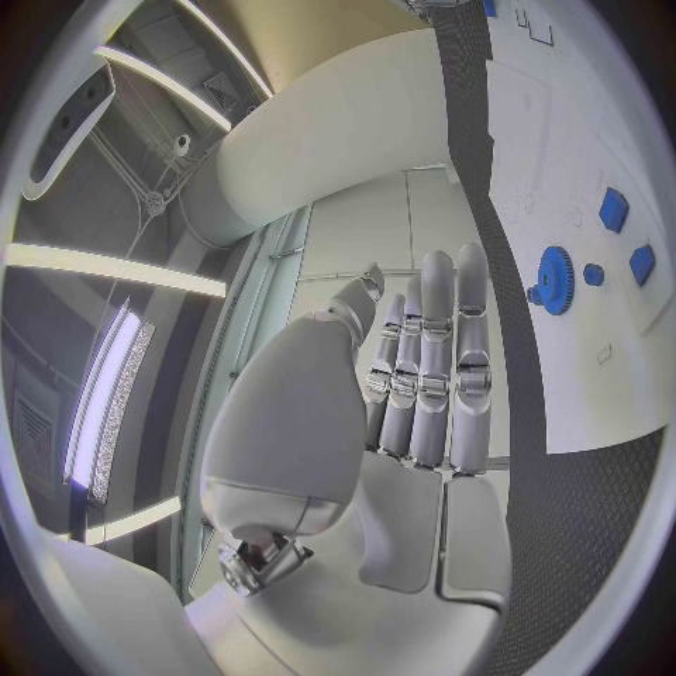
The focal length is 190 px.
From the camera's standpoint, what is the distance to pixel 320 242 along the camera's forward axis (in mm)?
1441

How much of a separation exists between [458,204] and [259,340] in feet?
6.55

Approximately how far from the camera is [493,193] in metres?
0.26

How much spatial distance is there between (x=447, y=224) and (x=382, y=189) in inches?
24.02

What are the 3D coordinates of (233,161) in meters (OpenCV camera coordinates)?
(-0.796, -1.045, 1.037)

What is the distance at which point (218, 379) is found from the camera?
1.52 m

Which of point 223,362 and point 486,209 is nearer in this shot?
point 486,209

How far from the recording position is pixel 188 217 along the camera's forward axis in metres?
1.27

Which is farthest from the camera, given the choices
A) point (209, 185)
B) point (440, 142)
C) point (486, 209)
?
point (209, 185)

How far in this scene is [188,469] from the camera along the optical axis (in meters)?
1.17

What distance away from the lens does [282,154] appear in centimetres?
100.5

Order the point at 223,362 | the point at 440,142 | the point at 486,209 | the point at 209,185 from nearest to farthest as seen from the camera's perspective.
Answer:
the point at 486,209
the point at 440,142
the point at 209,185
the point at 223,362

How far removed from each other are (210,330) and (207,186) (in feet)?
3.21

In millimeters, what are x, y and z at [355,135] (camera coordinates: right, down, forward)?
(83, -977, 900)

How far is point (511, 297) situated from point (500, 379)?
30.02 inches

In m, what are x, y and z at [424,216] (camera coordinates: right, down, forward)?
(0.606, -0.722, 1.213)

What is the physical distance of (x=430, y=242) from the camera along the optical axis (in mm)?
1141

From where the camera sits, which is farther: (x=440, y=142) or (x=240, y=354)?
(x=240, y=354)

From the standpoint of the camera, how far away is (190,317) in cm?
142.7

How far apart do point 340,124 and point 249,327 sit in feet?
5.39

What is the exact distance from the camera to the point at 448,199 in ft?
3.91

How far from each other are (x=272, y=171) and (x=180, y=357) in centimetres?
144.2

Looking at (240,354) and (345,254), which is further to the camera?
(240,354)
